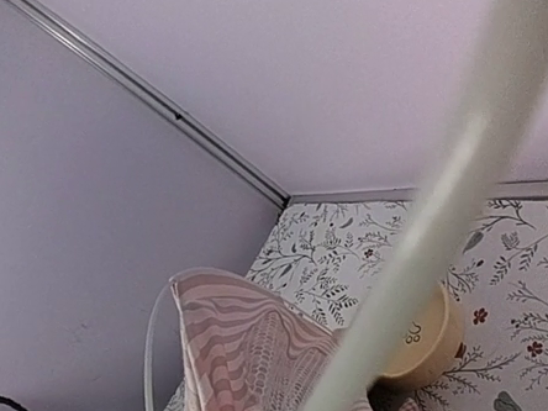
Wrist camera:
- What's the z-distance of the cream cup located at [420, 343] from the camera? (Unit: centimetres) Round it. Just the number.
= 40
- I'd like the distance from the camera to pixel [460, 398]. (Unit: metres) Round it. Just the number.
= 0.34
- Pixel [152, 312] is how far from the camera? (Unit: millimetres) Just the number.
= 781
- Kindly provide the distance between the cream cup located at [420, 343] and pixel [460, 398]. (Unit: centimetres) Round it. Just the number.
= 8
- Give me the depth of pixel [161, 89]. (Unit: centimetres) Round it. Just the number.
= 76
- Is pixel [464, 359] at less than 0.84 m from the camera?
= Yes
